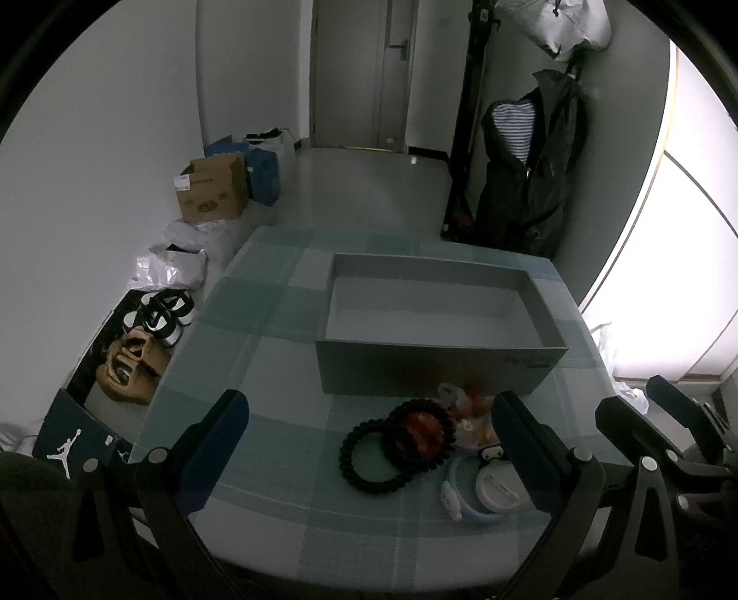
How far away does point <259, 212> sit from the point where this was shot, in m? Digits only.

1.085

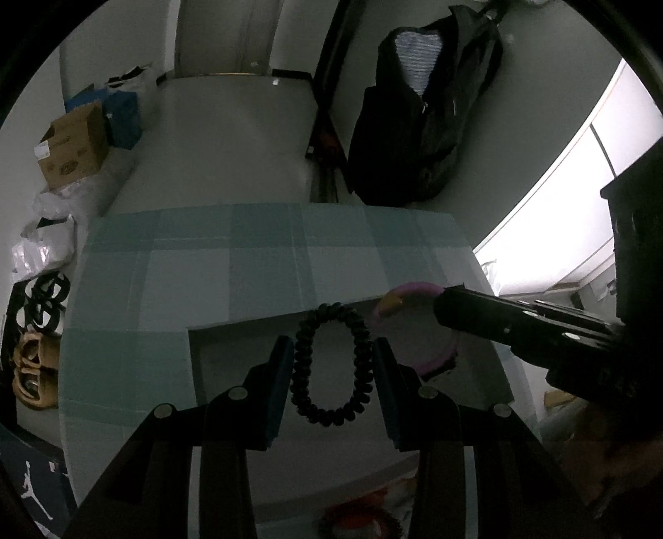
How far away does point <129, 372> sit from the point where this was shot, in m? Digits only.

0.129

